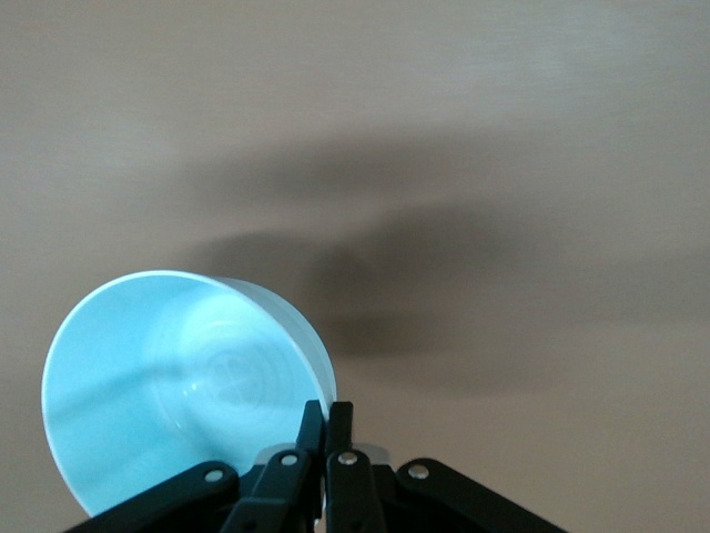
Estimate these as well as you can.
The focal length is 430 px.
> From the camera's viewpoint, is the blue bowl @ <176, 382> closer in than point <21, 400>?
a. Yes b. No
a
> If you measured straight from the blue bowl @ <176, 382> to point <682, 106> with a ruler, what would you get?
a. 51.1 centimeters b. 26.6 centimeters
b
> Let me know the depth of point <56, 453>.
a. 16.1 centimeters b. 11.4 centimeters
a
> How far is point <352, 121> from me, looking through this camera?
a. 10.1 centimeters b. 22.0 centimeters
b
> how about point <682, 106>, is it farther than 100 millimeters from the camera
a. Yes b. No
a
